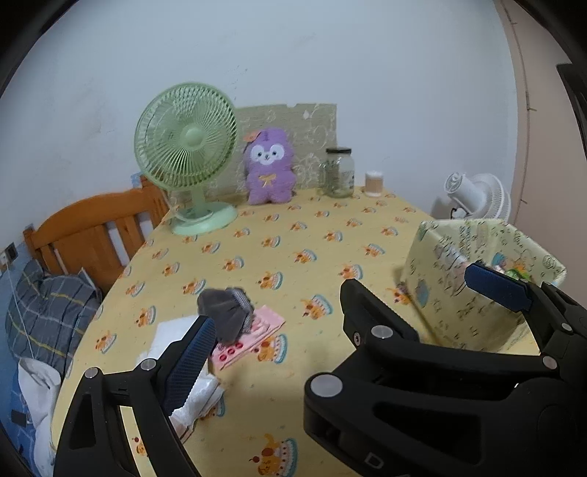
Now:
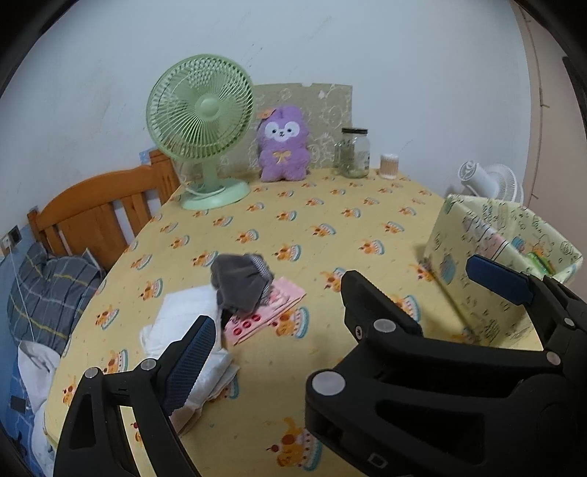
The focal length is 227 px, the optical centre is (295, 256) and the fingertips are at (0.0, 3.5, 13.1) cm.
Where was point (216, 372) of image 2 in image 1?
[204, 394]
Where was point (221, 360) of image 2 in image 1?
[208, 384]
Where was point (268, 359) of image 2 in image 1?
[249, 382]
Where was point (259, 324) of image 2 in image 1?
[242, 351]
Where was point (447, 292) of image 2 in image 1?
[423, 315]
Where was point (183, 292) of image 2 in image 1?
[174, 320]
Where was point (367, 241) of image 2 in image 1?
[347, 266]
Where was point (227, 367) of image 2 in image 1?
[214, 389]
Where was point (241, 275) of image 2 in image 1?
[223, 309]
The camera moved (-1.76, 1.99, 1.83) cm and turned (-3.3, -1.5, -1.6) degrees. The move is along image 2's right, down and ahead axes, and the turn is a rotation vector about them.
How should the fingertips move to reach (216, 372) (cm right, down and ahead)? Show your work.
Same point in image 1: (204, 394)
Lens distortion: too large to triangulate
Depth by eye: about 14.7 cm
Right of the camera: about -6.0 cm
Down from the camera: about 8.7 cm
From the fingertips = (right, down, depth) - fingertips = (-6.0, 8.7, 14.7) - (0.0, 3.5, 13.1) = (-6.0, 5.2, 1.6) cm
Between the fingers? no
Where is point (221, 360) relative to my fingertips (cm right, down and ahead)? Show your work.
Same point in image 1: (208, 384)
Lens distortion: too large to triangulate
Depth by eye: about 15.5 cm
Right of the camera: about -5.8 cm
Down from the camera: about 8.0 cm
From the fingertips = (right, down, depth) - fingertips = (-5.8, 8.0, 15.5) - (0.0, 3.5, 13.1) = (-5.8, 4.5, 2.4) cm
Between the fingers? no
